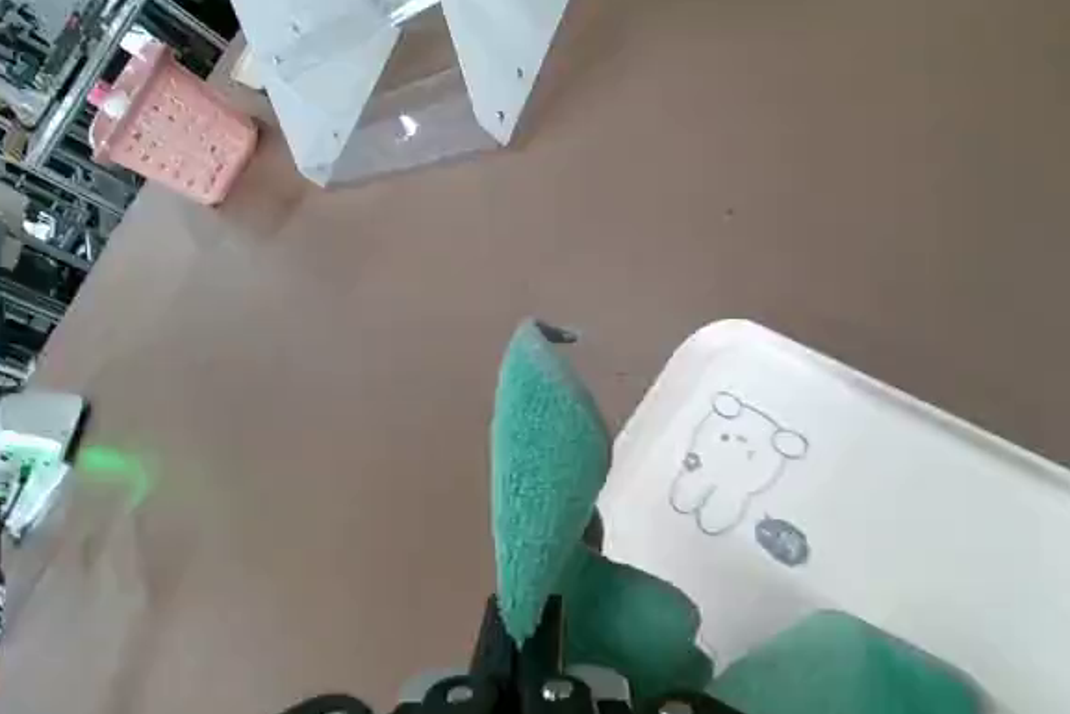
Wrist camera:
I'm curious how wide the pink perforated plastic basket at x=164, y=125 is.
21.9 centimeters
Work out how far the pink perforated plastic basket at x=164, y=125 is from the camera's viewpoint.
102.4 centimeters
